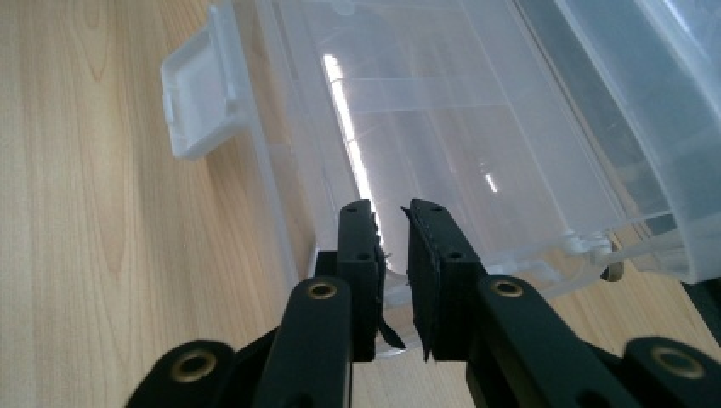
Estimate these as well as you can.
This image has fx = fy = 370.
<question>What's the camera depth reading for the point at [213, 111], in cm?</question>
<answer>19.2</answer>
<question>What depth does the camera see the point at [152, 277] at, in cm?</question>
<answer>22.1</answer>
<question>which is nearer, the point at [429, 366] or the point at [461, 279]</question>
<answer>point at [461, 279]</answer>
<question>Depth-wise, which is further back, the point at [653, 310] or the point at [158, 16]?</question>
<answer>point at [653, 310]</answer>
<question>Work out how far the point at [160, 179] is from the camera's viewpoint. Report lengths in cm.</question>
<answer>24.6</answer>
